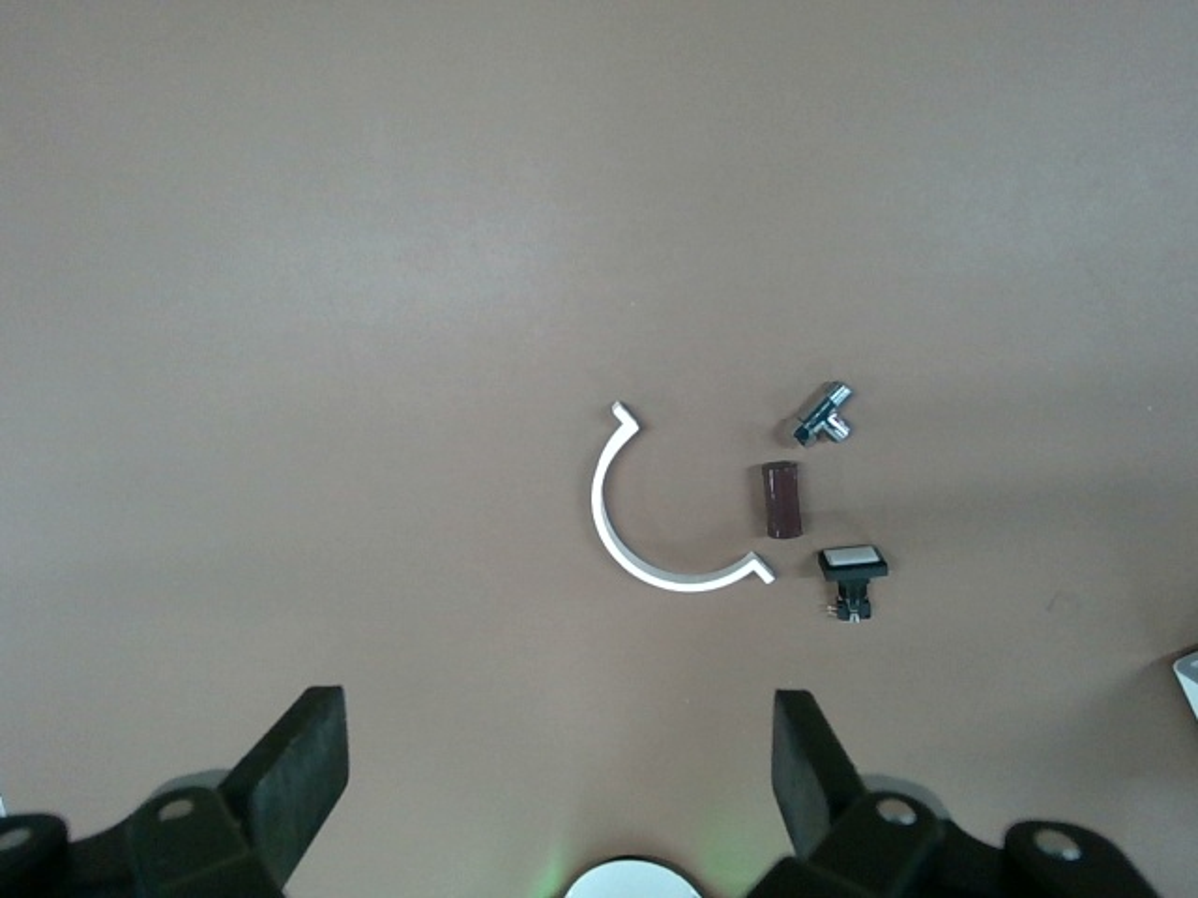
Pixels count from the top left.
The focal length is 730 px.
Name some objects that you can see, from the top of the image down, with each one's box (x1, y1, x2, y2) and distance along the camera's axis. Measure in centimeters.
1. white curved plastic piece: [592, 402, 775, 593], 62.5 cm
2. dark brown cylinder: [762, 460, 803, 539], 59.6 cm

